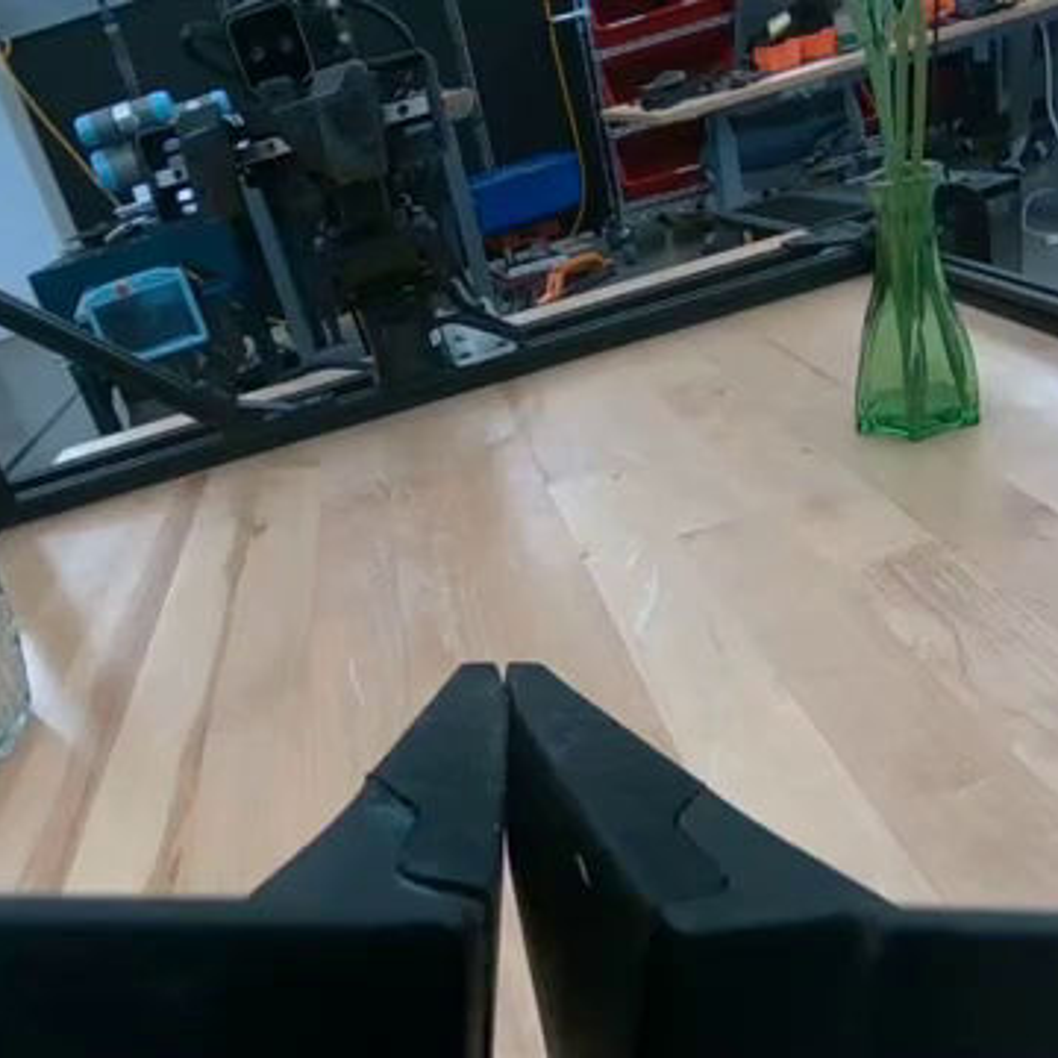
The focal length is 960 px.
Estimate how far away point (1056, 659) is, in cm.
31.9
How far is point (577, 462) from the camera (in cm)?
56.6
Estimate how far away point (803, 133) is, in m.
3.586
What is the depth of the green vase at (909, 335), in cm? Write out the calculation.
Real size ≈ 12.5 cm
Edges: (895, 181), (920, 438)
Size in pixels = sqrt((920 - 895)^2 + (438 - 181)^2) = 258 px
Depth = focal length * real size / size in pixels = 960 * 12.5 / 258 = 46.5 cm
